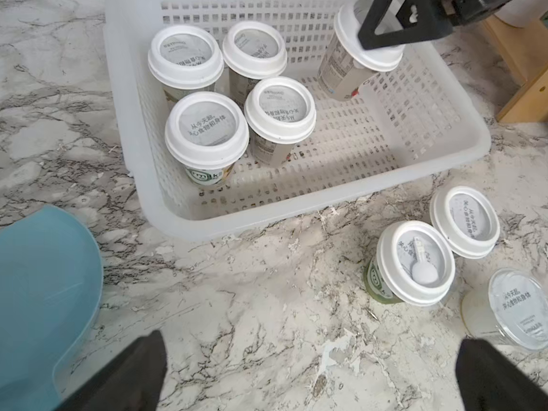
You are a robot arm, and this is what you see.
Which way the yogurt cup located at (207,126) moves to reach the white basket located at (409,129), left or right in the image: right.
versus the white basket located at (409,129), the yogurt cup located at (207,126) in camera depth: closer
